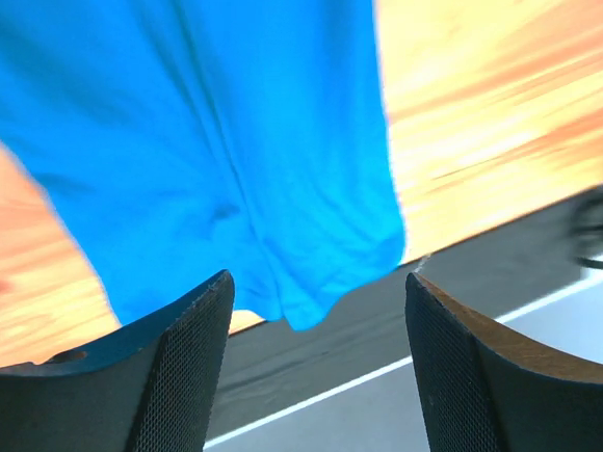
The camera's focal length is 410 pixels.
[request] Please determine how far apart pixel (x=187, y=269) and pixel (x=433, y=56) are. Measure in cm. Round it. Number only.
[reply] 21
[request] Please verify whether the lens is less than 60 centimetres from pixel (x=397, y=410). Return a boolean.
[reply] true
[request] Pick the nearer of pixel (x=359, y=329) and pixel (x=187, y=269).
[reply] pixel (x=187, y=269)
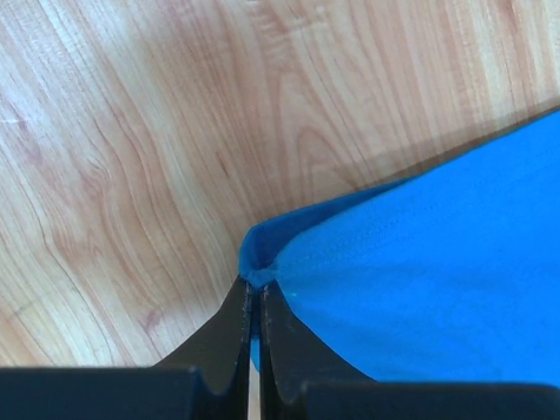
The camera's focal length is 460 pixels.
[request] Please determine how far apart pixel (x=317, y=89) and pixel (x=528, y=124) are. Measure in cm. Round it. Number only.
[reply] 9
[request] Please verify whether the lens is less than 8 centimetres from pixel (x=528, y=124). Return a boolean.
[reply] false
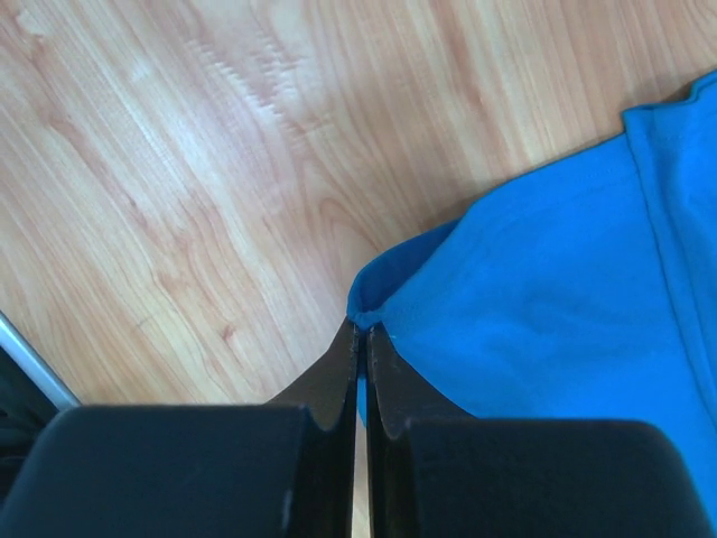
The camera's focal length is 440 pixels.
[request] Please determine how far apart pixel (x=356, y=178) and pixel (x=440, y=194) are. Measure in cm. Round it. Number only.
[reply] 4
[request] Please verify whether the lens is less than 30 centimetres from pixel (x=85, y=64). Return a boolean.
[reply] true
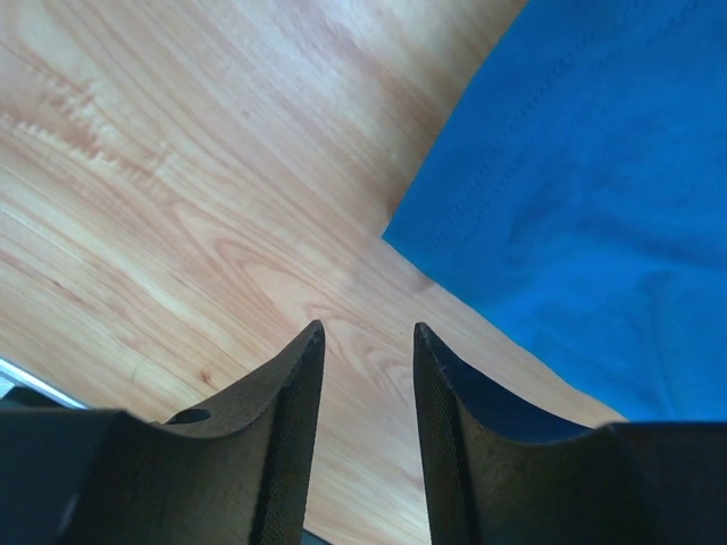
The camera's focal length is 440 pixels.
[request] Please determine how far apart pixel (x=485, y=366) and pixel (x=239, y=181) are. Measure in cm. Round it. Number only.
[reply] 12
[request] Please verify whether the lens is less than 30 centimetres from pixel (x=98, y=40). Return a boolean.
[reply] true
